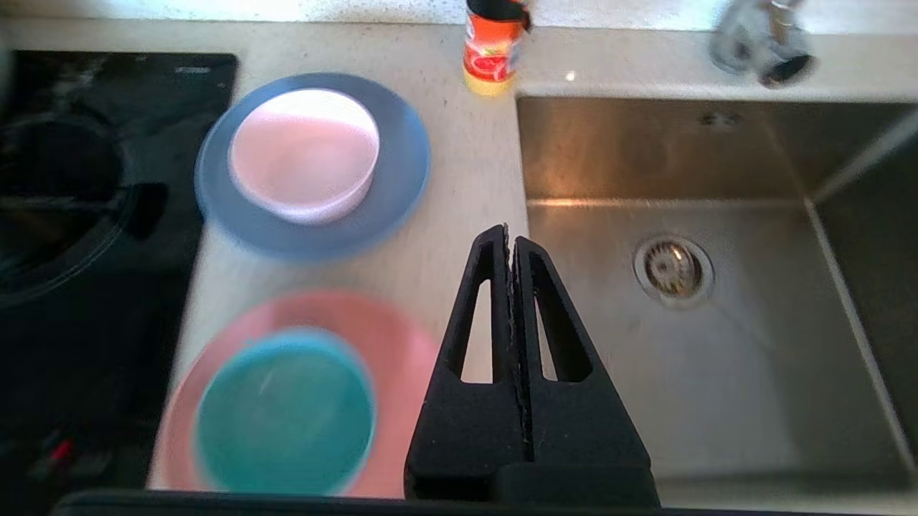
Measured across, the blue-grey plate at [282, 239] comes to 7 inches.
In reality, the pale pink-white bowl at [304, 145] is 4 inches wide.
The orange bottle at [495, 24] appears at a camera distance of 15 inches.
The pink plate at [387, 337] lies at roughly 13 inches from the camera.
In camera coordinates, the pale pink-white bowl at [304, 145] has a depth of 15 inches.
